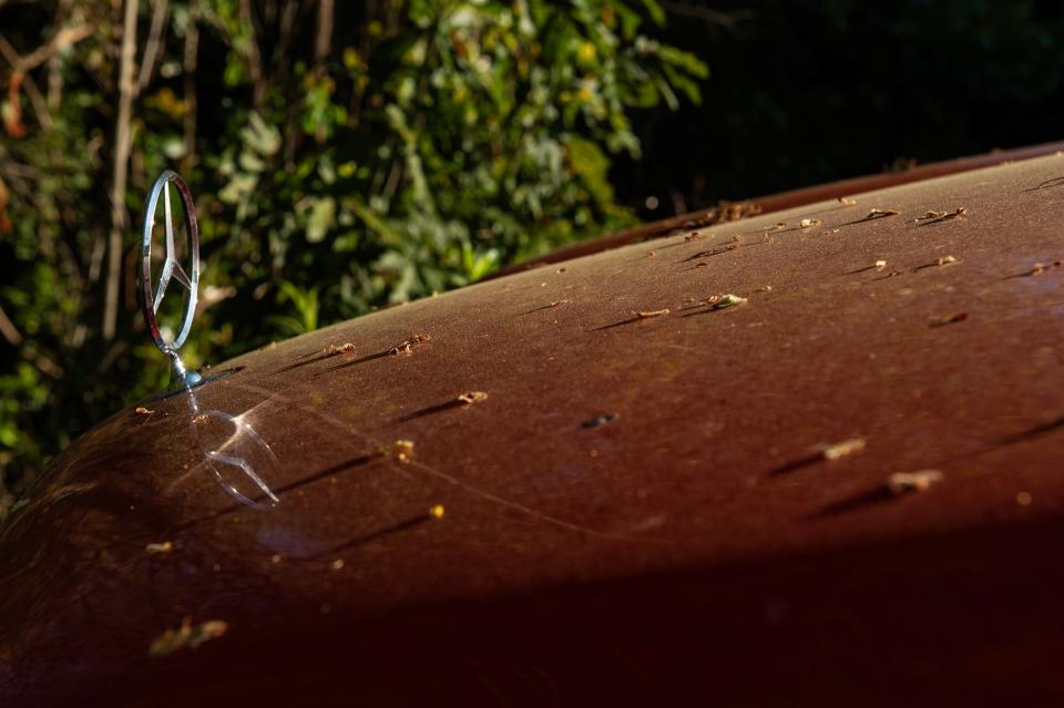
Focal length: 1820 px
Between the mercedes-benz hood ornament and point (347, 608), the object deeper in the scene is the mercedes-benz hood ornament.
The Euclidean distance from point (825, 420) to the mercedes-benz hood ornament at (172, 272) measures 30.7 cm.
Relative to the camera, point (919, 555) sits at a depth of 42.4 cm.
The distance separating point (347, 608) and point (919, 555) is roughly 14.2 cm.
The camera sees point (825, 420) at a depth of 46.6 cm.
